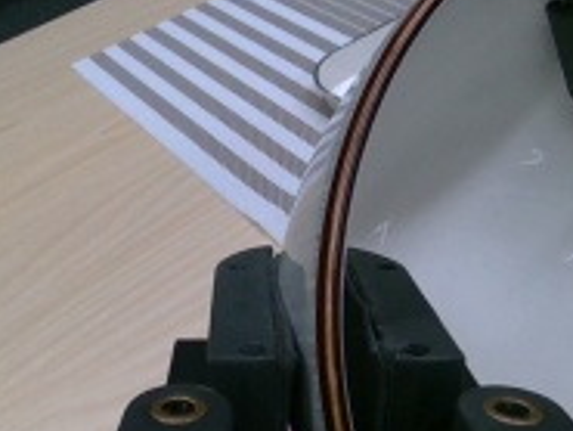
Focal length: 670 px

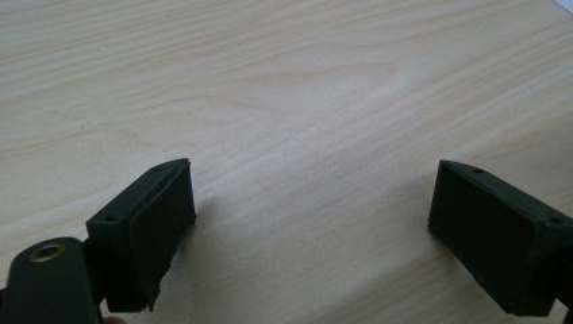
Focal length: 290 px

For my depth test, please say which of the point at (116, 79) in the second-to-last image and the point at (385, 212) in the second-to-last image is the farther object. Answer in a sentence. The point at (116, 79) in the second-to-last image lies farther out.
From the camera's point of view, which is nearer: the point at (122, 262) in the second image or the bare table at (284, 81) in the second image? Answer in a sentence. The nearer one is the point at (122, 262) in the second image.
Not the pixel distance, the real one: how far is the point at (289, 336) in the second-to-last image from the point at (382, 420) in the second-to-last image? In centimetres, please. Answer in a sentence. They're about 1.7 centimeters apart.
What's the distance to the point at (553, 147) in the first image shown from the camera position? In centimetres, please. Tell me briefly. Maybe 13.0 centimeters.
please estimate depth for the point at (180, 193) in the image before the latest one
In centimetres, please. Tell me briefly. Close to 36.4 centimeters.
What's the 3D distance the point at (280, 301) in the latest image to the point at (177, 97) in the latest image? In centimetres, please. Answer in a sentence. That's roughly 9.2 centimeters.
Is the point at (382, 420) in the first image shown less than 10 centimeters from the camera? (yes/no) Yes.
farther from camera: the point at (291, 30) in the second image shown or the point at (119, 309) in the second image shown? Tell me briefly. The point at (291, 30) in the second image shown.
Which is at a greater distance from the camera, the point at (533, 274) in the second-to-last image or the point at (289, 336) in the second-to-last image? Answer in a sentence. I'd go with the point at (533, 274) in the second-to-last image.
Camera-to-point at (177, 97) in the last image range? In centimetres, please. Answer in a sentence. Its depth is about 12.6 centimeters.
